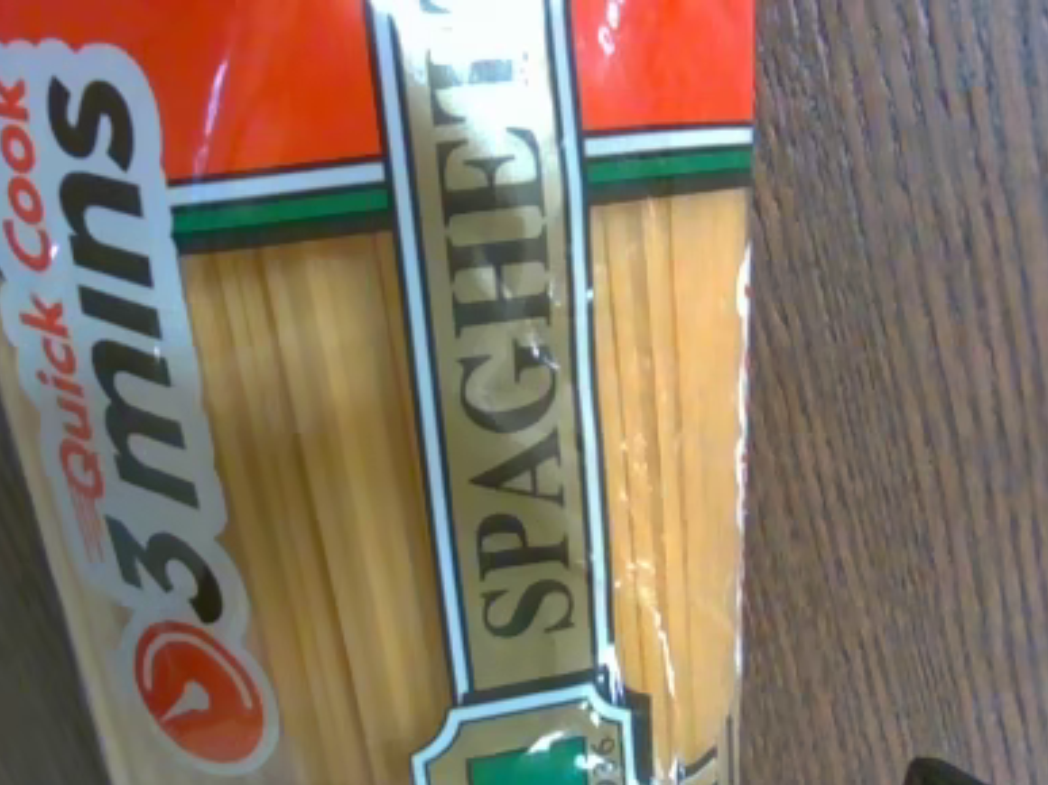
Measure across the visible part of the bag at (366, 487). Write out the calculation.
Physical size ~ 7.7 cm
Endpoints: (31, 487), (740, 487)
Size in the image = 740 - 31 = 709 px
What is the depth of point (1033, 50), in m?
0.092
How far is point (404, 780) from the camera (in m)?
0.093
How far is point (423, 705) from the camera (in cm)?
9.0
